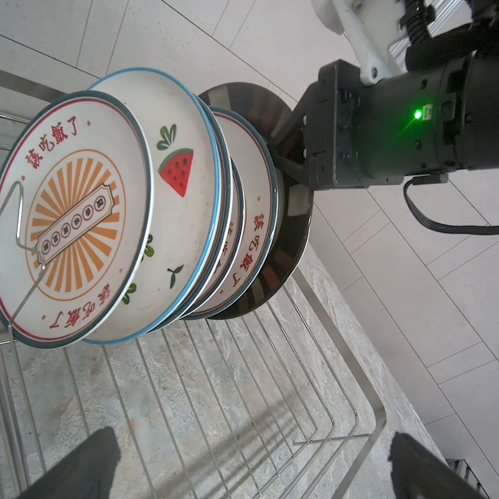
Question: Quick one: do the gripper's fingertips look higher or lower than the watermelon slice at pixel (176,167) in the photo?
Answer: The gripper's fingertips are lower in the photo.

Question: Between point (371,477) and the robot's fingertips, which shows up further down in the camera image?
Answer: In the camera image, point (371,477) appears further down.

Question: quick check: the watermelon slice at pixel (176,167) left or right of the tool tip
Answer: The watermelon slice at pixel (176,167)? left.

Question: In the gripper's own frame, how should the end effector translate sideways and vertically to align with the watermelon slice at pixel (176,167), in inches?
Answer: Move the gripper 2.2 inches to the left and 2.3 inches up.

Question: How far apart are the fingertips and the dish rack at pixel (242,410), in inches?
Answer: Close to 10.4 inches.

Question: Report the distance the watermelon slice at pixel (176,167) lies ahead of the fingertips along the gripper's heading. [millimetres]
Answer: I'd say 174 millimetres.

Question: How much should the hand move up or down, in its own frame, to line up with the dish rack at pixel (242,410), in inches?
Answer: The TCP, moving up or down in the gripper's own frame to center on the dish rack at pixel (242,410), needs to go 7.7 inches down.

